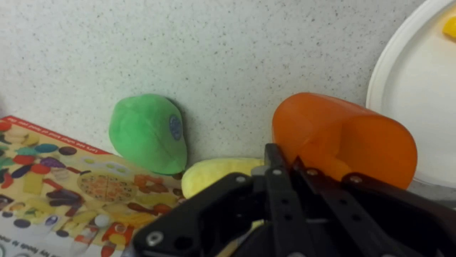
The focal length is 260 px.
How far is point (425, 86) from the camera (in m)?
0.210
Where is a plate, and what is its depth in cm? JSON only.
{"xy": [416, 89], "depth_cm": 21.2}
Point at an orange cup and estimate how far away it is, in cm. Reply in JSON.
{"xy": [342, 132], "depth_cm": 16.5}
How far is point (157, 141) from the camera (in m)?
0.215
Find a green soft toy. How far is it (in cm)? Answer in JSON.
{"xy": [145, 134], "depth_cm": 20.9}
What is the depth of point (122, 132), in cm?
21.3
